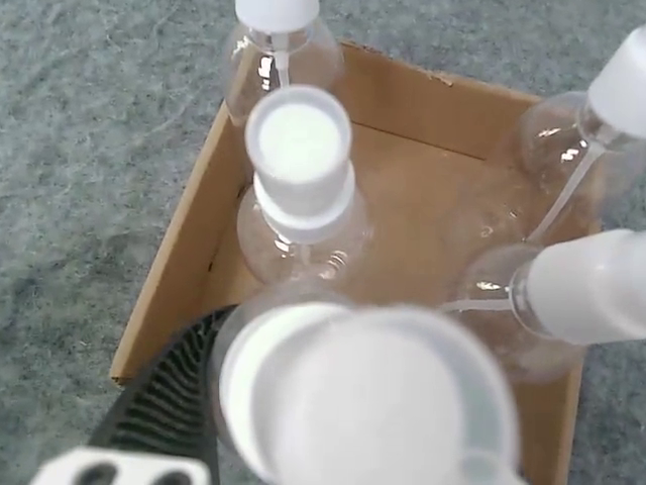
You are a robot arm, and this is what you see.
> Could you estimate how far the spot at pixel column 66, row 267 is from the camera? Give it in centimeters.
21 cm
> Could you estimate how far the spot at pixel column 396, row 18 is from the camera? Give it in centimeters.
28 cm
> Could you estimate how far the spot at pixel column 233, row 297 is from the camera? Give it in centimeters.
22 cm
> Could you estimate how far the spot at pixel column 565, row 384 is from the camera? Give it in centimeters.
16 cm
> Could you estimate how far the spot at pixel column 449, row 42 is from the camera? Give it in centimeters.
28 cm
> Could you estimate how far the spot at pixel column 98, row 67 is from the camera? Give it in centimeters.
25 cm
